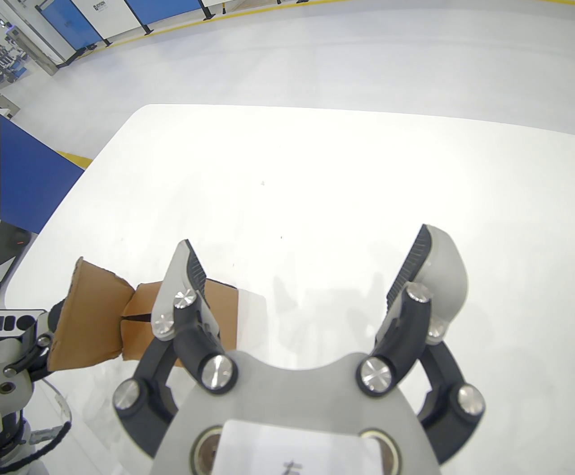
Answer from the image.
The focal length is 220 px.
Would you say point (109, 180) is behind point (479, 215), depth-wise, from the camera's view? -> Yep.
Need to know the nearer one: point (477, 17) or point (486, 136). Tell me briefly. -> It looks like point (486, 136) is nearer.
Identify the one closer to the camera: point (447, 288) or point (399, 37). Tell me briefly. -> Point (447, 288) is the nearer one.
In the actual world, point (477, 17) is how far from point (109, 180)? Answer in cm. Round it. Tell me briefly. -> I'd say 246 centimetres.
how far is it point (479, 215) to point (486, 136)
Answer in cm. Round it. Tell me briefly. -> Approximately 13 centimetres.
